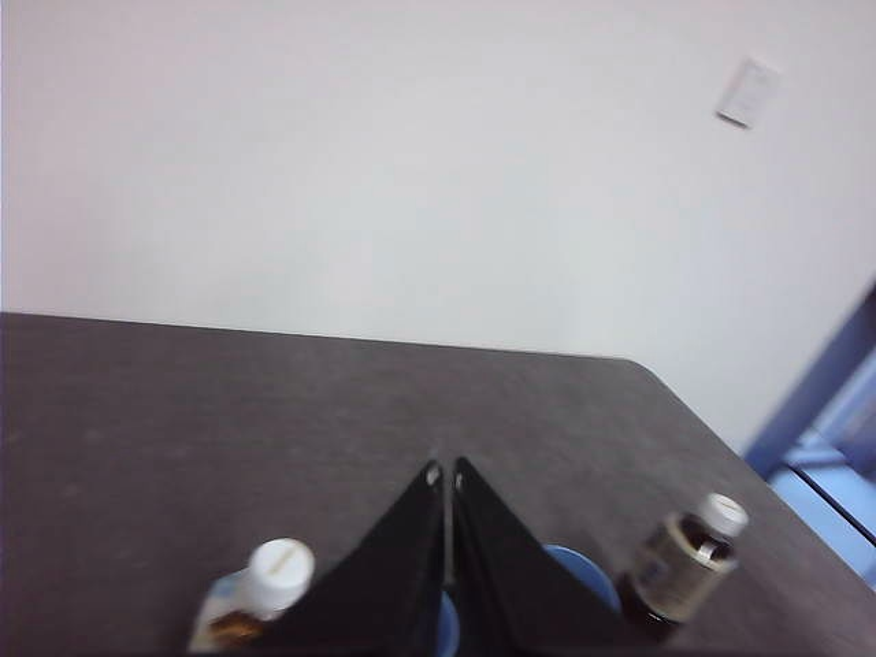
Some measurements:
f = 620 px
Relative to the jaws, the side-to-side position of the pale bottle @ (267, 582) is 9.1 centimetres to the left.
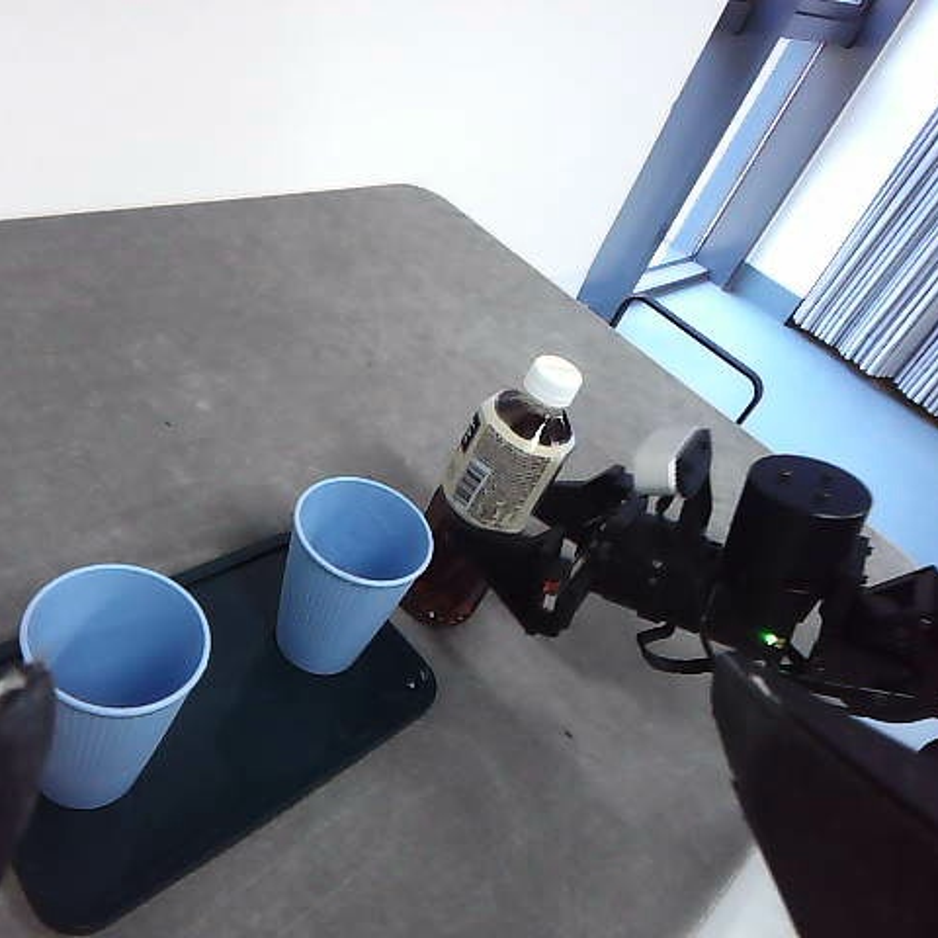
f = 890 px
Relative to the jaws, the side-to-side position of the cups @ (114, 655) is 14.1 centimetres to the left.
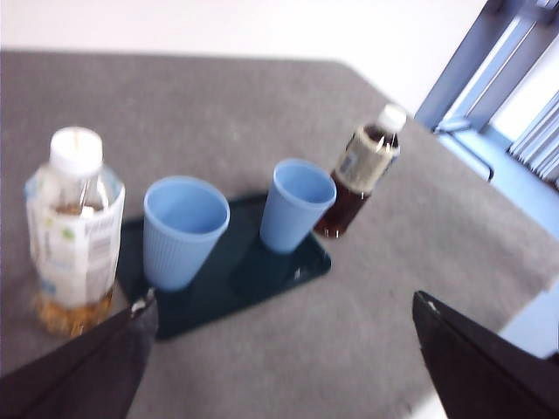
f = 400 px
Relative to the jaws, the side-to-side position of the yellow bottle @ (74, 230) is 14.7 centimetres to the left.
